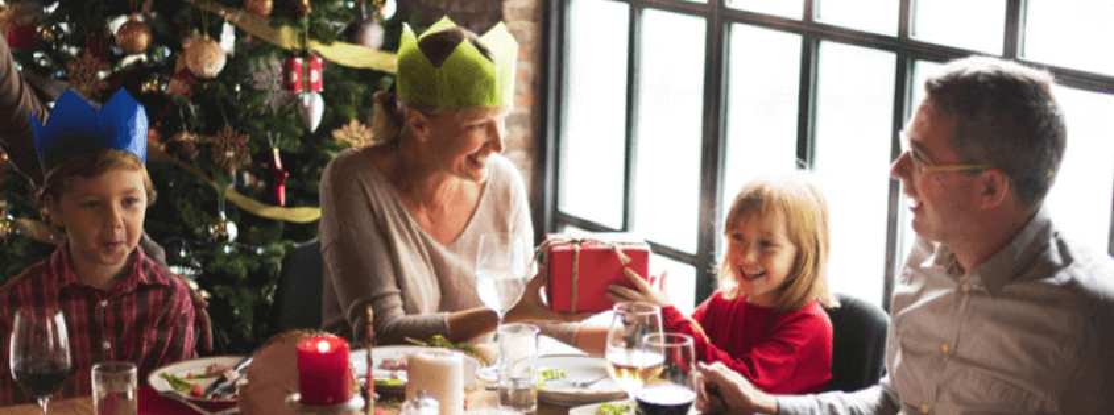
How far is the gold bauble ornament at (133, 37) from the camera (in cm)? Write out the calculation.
Opposite edges: (120, 50), (146, 23)
Physical size ≈ 11.8 cm
Size in the image = √((146 - 120)² + (50 - 23)²) = 37 px
Focal length ≈ 1020 px
Distance from the camera = focal length × physical size / size in the image = 1020 × 11.8 / 37 = 325.3 cm
